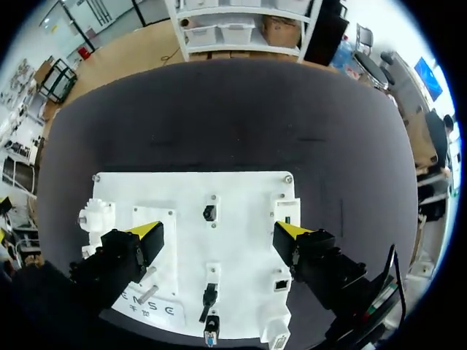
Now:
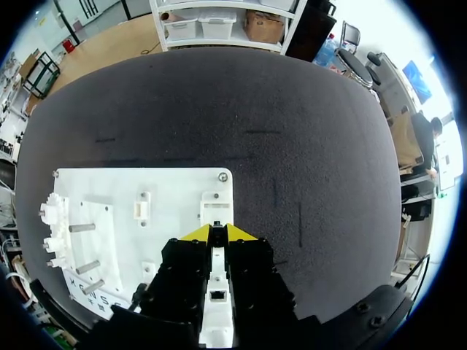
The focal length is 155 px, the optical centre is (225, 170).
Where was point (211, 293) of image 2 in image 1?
[277, 283]
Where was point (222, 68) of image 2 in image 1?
[268, 79]
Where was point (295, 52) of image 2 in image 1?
[313, 55]
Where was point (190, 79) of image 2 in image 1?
[241, 89]
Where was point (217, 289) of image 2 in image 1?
[281, 279]
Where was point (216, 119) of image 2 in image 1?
[272, 127]
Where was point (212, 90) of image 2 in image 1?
[264, 100]
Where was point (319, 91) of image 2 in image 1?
[349, 101]
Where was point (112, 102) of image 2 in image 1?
[161, 107]
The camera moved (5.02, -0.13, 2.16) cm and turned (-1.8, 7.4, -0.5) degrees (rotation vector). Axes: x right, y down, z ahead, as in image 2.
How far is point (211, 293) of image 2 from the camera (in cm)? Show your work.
Match in image 1: (277, 283)
Lens distortion: too large to triangulate
Depth by eye ≈ 11.5 cm
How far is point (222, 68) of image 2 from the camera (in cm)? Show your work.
Match in image 1: (268, 79)
Lens distortion: too large to triangulate
Depth by eye ≈ 20.2 cm
